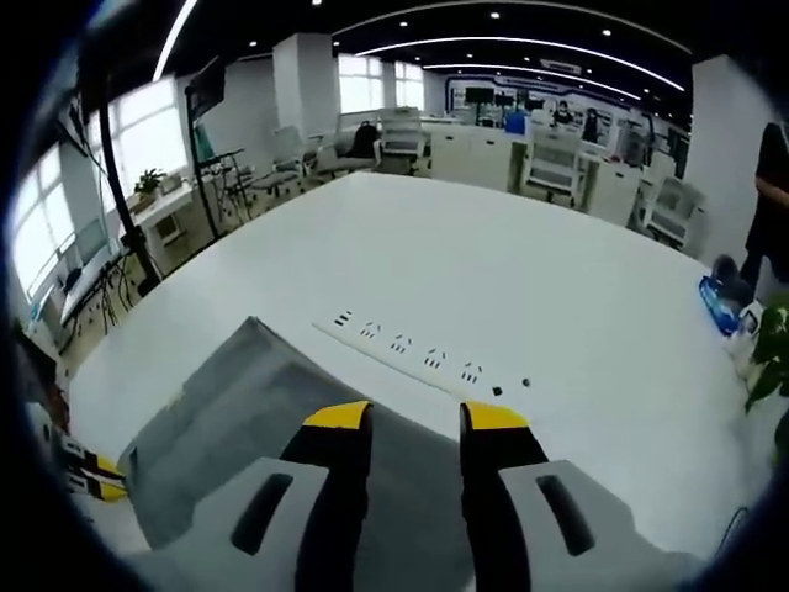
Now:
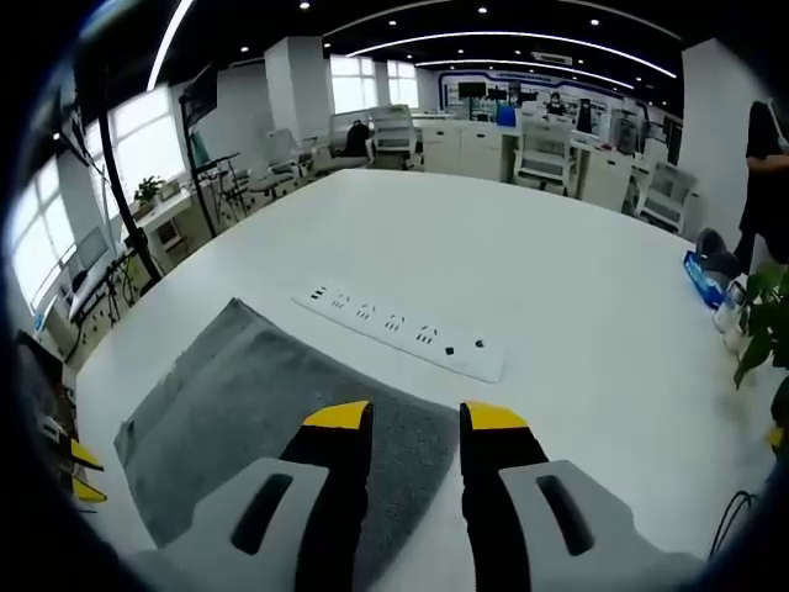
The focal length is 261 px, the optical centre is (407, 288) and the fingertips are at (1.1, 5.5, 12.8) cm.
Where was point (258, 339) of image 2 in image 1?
[274, 363]
